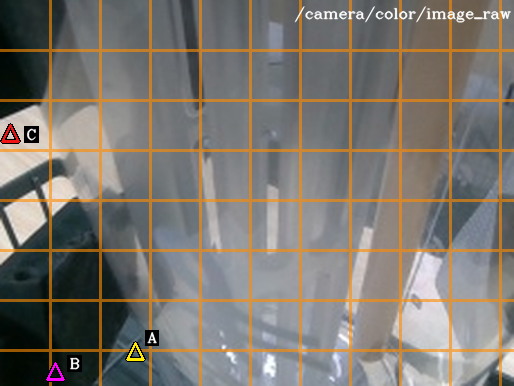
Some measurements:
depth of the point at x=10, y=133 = 47 cm
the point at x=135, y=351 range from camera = 28 cm
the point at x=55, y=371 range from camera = 7 cm
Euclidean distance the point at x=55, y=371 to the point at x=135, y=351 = 22 cm
